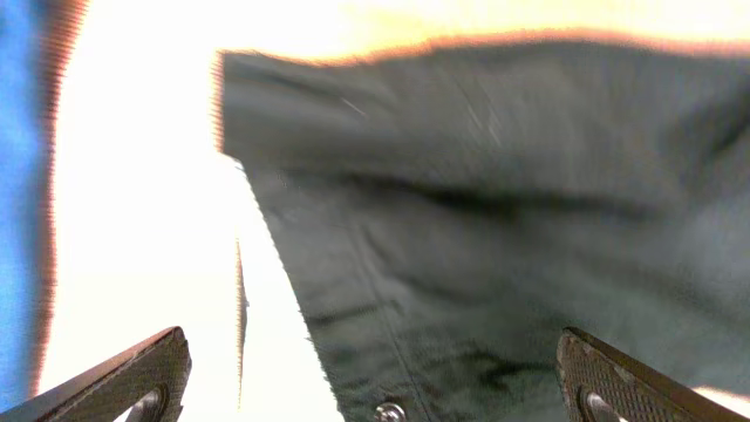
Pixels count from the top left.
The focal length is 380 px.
Where is the black fabric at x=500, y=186 left-right relative to the gripper fingers, and how far? A rough figure will do.
Answer:
right 75 millimetres
Which way should the end effector shift to line up with the dark-blue garment at x=21, y=152, left or right?
Answer:
left
How far away does the black fabric sit from the point where this was shot? A rough figure will do.
Answer:
227 millimetres
To aim straight at the dark-blue garment at x=21, y=152, how far up or down in the gripper frame should the gripper travel? A rough figure will do.
Answer:
up 22 millimetres
Can you tell how far the dark-blue garment at x=21, y=152 is from the camera? A rough figure will do.
Answer:
166 millimetres
